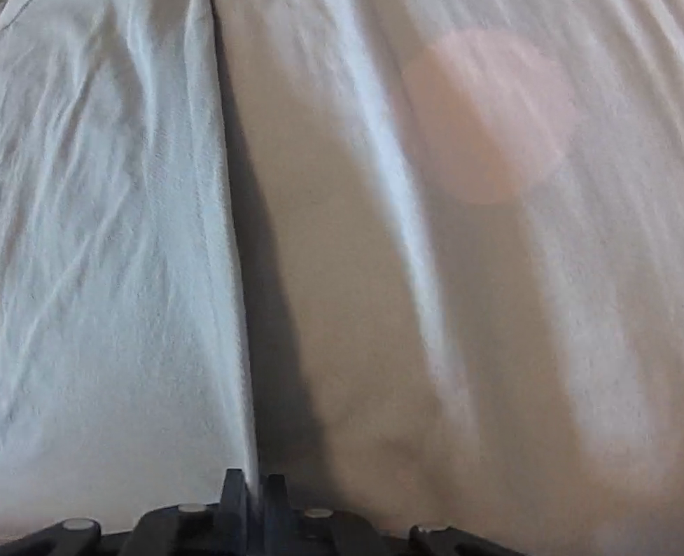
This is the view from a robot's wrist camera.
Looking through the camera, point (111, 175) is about 9 inches away.
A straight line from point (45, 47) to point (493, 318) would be 14 inches long.
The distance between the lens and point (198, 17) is 10 inches.
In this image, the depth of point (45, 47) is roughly 13 inches.
